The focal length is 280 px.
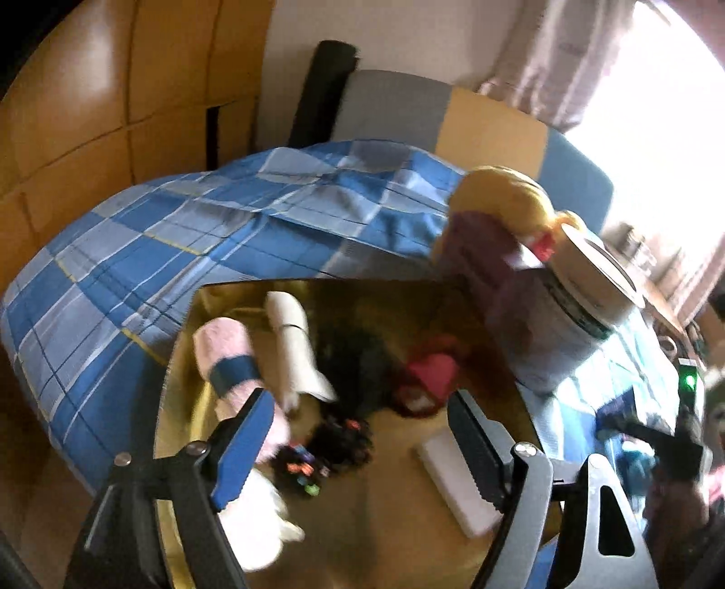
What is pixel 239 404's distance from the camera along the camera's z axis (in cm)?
17.3

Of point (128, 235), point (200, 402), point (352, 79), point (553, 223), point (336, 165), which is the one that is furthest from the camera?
point (352, 79)

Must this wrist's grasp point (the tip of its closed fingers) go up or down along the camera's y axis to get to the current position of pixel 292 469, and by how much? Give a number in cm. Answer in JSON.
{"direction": "down", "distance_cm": 6.6}

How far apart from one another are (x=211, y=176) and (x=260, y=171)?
0.432 feet

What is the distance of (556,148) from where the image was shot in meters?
0.67

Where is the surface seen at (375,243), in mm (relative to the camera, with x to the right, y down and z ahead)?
(25, -113, 419)

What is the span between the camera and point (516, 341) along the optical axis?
281 mm

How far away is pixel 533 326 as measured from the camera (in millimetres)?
257

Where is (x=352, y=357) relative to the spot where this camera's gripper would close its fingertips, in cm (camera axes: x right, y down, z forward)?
(-0.6, -0.2, 8.9)

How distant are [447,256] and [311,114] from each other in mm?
948

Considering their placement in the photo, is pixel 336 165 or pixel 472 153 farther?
pixel 472 153

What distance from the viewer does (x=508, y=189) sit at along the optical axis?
251 millimetres

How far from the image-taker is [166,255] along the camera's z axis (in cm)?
33.0

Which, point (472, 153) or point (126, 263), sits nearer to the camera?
point (126, 263)

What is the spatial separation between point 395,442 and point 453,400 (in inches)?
4.95

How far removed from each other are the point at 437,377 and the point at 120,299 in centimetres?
38.2

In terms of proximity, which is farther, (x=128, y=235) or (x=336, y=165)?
(x=336, y=165)

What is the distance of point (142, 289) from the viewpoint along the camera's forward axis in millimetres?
279

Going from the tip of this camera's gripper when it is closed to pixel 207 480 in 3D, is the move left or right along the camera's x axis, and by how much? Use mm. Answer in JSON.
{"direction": "left", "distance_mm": 44}

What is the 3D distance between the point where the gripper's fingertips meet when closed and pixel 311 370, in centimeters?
7.9

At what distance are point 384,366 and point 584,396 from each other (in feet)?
1.03

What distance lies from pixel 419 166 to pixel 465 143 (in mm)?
339

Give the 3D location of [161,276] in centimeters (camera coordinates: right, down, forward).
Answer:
(-26.5, -5.4, 30.2)

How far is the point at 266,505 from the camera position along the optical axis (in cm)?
13.9

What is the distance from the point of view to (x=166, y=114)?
0.56 m

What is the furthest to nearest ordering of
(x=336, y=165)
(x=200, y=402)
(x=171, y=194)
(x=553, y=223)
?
(x=336, y=165)
(x=171, y=194)
(x=553, y=223)
(x=200, y=402)

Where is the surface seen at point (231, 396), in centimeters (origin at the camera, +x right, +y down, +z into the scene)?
(-9.1, 5.7, 17.8)
